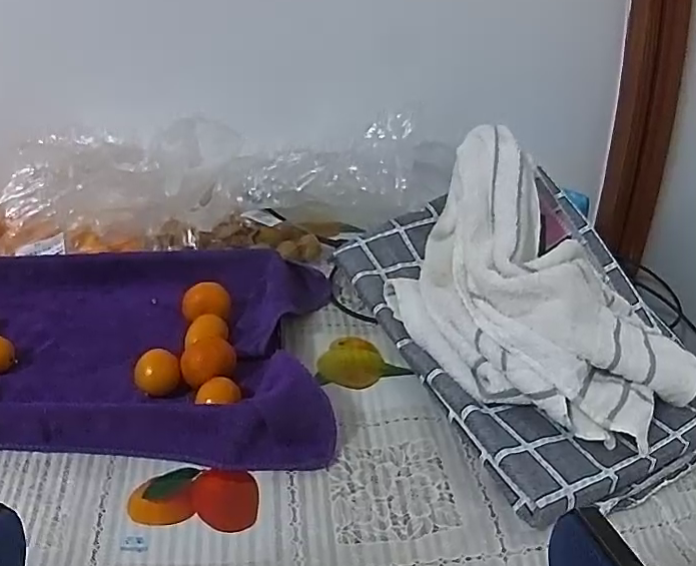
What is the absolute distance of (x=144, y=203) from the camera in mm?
575

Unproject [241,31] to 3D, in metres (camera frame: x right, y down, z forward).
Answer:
(-0.101, -0.253, 0.576)

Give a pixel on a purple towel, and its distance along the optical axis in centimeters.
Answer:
(76, 412), 37.1 centimeters

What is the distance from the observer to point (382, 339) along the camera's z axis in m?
0.513

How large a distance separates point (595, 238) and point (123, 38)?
49.3 cm

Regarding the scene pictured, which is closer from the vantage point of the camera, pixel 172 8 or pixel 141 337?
pixel 141 337

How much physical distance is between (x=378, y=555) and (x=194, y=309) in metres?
0.249

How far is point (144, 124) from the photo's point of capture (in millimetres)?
613

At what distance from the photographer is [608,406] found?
38.7cm

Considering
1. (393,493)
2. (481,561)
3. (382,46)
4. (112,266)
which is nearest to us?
(481,561)

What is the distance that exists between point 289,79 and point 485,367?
0.361m

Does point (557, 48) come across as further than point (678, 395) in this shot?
Yes

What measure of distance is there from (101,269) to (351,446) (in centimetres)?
29.3

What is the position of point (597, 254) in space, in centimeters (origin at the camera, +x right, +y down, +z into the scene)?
(22.3, -2.8, 52.0)

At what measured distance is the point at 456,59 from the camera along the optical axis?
2.017ft

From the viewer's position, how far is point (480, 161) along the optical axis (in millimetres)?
481

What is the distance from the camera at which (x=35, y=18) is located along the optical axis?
534 millimetres

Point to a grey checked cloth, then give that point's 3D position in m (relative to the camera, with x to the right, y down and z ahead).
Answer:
(543,461), at (0.125, 0.109, 0.363)

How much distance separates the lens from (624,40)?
615 mm
